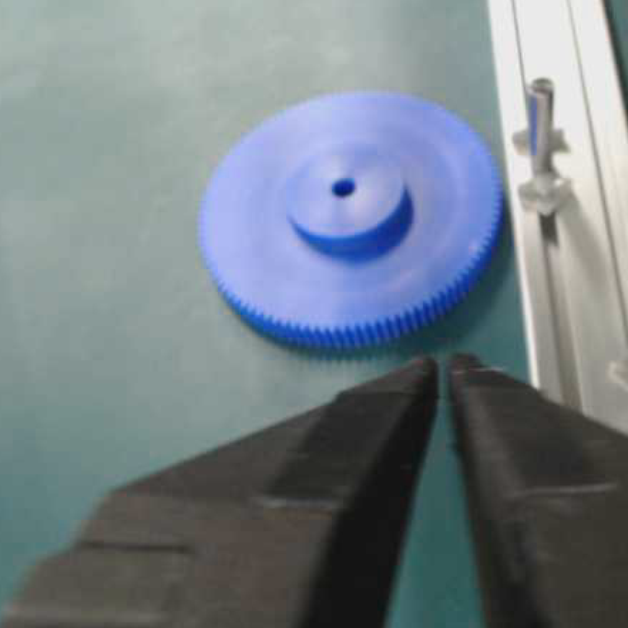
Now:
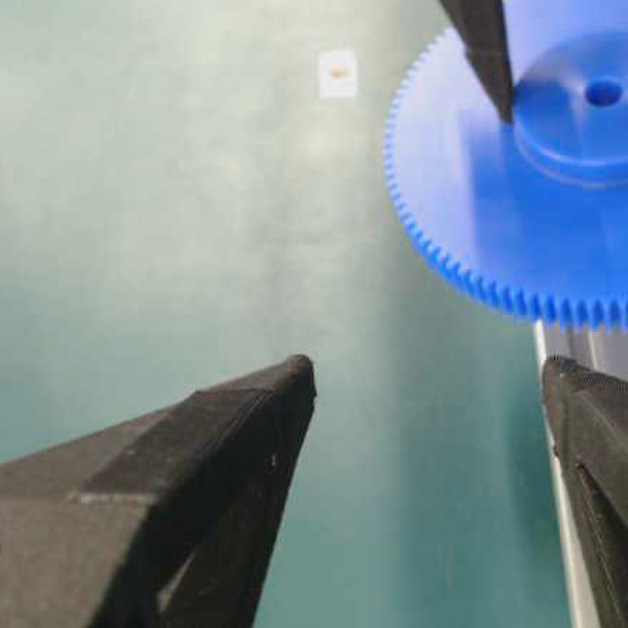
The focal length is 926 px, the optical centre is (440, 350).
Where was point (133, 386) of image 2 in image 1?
hidden
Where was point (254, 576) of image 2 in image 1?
on the gripper
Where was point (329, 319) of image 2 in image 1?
hidden
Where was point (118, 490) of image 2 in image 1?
on the gripper
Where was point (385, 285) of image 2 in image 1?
hidden
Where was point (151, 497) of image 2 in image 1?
on the gripper
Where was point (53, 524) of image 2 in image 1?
on the gripper
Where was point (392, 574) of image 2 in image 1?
out of view
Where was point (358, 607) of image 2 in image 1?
out of view
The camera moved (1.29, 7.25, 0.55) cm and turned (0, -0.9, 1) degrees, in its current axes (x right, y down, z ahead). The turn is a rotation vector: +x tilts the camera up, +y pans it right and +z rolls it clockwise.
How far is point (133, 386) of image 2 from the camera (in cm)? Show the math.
In image 1: hidden, so can't triangulate
Depth by eye: about 37.6 cm
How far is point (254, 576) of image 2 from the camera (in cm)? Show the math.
In image 1: it moves with the camera, so can't triangulate
Depth by eye: about 12.4 cm
